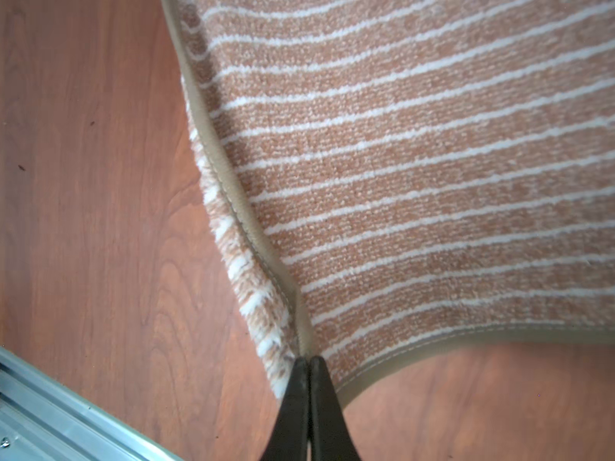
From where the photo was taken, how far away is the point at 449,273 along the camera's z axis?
122 mm

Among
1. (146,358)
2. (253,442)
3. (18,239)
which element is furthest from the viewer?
(18,239)

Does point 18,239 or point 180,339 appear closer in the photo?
point 180,339

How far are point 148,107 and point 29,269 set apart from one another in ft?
0.607

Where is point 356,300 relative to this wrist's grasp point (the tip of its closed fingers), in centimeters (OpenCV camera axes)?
(2.2, -1.7, 3.4)

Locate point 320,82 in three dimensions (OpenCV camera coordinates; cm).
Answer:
(0.7, -6.9, 12.8)

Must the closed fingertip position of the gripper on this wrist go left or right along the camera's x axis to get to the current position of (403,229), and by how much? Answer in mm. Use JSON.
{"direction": "right", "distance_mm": 44}

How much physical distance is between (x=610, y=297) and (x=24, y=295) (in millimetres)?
409

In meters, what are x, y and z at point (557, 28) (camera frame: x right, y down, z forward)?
(0.105, -0.079, 0.104)

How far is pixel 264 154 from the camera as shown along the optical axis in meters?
0.135

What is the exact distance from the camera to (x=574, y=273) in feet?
0.367

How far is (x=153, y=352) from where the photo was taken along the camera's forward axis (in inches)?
7.80

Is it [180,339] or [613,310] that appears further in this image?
[180,339]

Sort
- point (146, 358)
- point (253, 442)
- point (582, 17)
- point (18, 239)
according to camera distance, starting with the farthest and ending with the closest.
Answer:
point (18, 239), point (146, 358), point (253, 442), point (582, 17)

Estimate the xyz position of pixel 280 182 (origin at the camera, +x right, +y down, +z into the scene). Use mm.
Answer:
(-14, -23, 134)

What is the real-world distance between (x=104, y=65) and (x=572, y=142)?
277mm

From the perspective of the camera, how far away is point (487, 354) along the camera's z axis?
0.416 feet

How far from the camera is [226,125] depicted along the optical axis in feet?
0.457

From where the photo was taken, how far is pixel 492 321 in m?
0.121

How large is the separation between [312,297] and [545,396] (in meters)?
0.119

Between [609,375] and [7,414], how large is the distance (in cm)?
46.2

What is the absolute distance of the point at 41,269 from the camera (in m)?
0.230

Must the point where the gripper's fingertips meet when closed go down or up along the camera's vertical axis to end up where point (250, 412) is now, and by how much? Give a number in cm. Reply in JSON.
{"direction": "down", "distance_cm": 6.4}

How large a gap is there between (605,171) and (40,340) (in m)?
0.405

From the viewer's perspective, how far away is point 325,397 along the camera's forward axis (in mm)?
73

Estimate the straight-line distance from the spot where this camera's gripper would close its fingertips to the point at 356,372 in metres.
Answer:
0.043

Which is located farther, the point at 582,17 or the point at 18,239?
the point at 18,239
